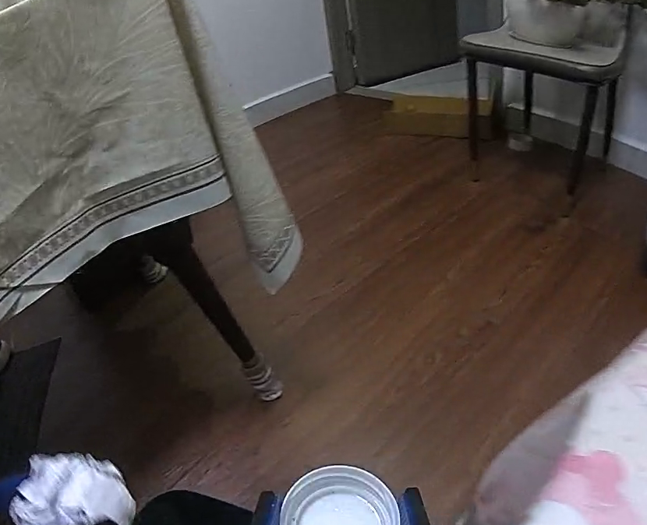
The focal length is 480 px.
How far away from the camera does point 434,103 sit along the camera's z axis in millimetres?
1710

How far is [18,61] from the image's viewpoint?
0.343m

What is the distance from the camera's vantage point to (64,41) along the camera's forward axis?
1.196 feet

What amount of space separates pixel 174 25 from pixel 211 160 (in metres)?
0.152

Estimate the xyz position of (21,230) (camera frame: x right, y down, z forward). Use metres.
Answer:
(-0.291, -0.048, 0.402)

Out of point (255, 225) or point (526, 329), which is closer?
point (255, 225)

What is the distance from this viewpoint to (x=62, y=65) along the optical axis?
0.374m

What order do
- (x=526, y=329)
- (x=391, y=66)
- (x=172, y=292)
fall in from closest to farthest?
(x=526, y=329), (x=172, y=292), (x=391, y=66)

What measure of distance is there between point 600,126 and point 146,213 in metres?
1.495

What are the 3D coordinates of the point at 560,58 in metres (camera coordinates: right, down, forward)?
(0.560, -0.541, 1.008)

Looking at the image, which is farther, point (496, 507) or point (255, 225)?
point (255, 225)

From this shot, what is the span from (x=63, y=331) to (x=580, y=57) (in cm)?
148.3

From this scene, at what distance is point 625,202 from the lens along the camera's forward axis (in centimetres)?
123.1

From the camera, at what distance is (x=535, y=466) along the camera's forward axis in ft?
0.697

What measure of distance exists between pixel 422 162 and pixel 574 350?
86.5 centimetres

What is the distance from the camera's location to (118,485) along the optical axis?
18.9 centimetres

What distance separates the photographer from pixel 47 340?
3.586 feet

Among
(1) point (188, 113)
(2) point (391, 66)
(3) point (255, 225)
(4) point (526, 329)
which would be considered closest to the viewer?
(1) point (188, 113)

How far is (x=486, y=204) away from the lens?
1268 millimetres

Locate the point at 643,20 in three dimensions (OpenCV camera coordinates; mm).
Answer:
(939, -824, 1098)

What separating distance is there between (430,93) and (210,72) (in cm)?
186.1

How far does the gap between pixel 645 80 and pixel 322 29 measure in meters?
1.411
